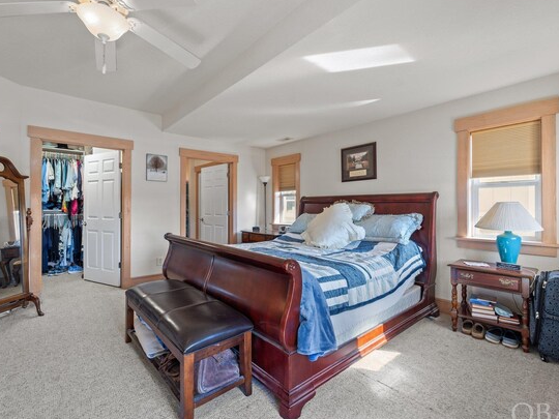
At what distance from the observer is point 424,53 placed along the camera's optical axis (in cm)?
210

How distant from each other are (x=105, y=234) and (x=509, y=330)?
15.6ft

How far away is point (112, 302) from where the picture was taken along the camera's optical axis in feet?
10.7

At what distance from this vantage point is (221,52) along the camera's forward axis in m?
2.43

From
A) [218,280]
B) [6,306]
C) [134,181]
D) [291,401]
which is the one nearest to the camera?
[291,401]

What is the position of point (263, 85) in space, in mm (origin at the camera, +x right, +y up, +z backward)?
(-151, 1130, -2559)

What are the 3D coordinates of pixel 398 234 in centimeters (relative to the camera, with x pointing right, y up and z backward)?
(118, -25, -290)

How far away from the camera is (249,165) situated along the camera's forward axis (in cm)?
524

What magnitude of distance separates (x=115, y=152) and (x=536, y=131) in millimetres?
4829

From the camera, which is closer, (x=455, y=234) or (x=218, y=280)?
(x=218, y=280)

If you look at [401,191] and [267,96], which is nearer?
[267,96]

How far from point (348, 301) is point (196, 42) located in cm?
233

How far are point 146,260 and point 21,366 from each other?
2183 millimetres

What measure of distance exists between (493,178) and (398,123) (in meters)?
1.17

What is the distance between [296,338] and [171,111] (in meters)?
3.53

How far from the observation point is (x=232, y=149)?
4.98 meters

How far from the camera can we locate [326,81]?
8.22 feet

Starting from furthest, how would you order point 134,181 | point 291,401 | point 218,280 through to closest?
point 134,181 → point 218,280 → point 291,401

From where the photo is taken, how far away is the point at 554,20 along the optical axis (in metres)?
1.76

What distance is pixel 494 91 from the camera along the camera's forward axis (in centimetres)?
282

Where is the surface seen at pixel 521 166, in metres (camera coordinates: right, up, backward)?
(2.21, 0.40, -2.71)

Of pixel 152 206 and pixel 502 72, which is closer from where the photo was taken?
pixel 502 72

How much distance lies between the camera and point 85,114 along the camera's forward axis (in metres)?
3.56
